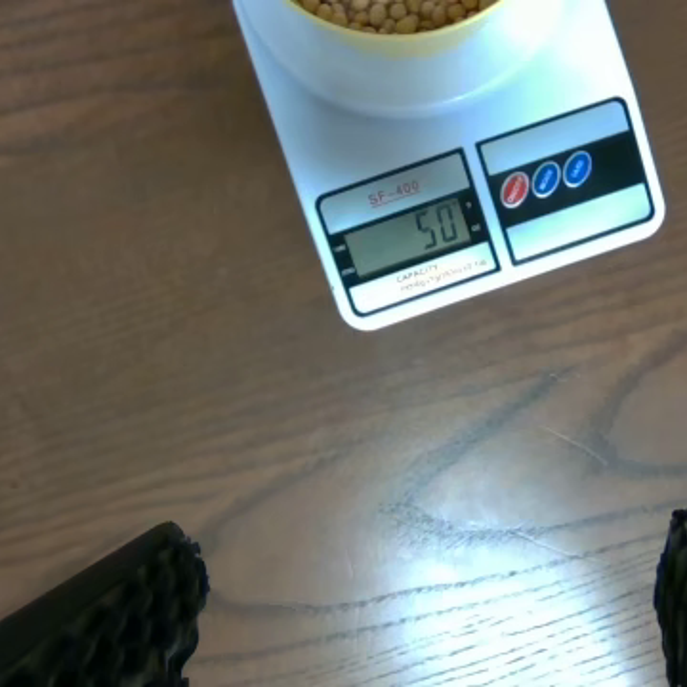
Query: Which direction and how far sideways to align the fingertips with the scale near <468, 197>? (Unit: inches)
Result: 0.6 in to the right.
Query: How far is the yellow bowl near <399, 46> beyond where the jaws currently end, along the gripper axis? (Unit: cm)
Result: 16.3 cm.
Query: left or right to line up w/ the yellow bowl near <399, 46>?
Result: Left.
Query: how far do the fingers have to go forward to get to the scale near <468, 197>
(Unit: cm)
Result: 19.9 cm.
